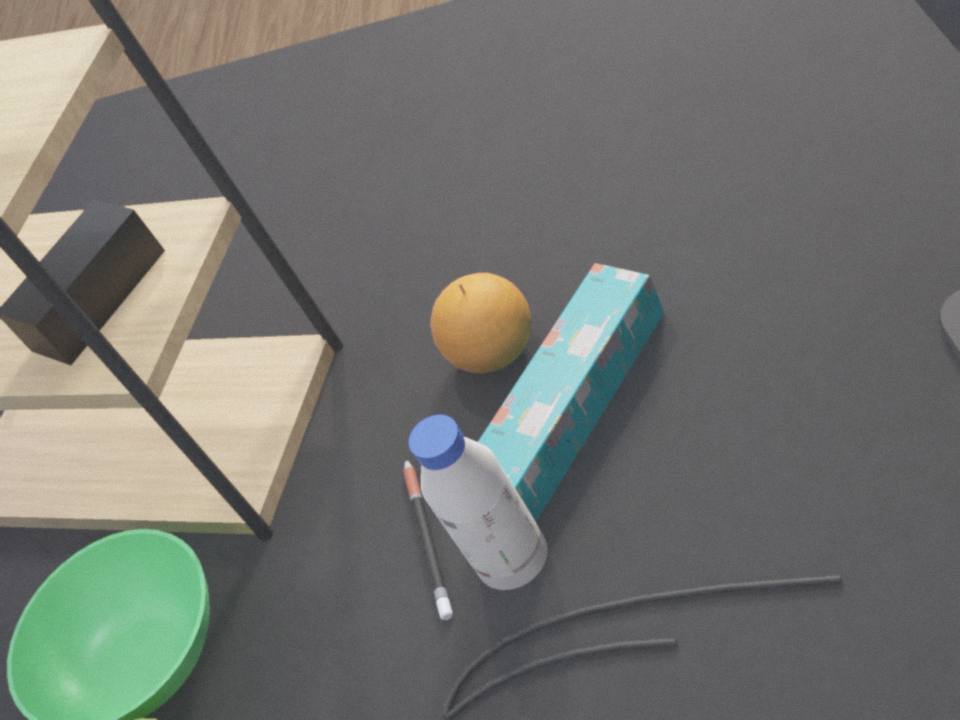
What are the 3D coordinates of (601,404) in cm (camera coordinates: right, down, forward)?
(8.2, 3.0, 94.2)

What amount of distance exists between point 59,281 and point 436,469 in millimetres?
288

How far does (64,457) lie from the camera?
109.1 centimetres

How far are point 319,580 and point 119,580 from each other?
14.9 cm

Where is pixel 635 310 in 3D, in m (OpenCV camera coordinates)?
(0.106, -0.034, 0.950)

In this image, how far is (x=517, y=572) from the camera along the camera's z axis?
87.3 centimetres

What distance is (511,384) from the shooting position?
3.258 ft

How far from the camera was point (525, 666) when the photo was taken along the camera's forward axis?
841mm

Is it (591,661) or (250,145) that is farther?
(250,145)

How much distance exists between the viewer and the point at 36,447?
111.0 centimetres

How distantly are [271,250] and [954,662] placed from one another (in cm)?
52.9

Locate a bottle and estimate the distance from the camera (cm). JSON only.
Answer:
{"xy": [477, 504], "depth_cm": 81.8}

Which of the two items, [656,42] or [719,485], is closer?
[719,485]

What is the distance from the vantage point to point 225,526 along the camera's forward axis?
0.992 metres

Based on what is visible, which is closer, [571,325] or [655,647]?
[655,647]

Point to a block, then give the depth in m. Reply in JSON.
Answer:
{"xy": [88, 274], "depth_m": 0.904}

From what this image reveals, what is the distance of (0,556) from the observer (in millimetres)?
1070

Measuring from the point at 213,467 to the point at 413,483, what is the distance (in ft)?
0.445

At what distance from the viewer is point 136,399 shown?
2.834 ft
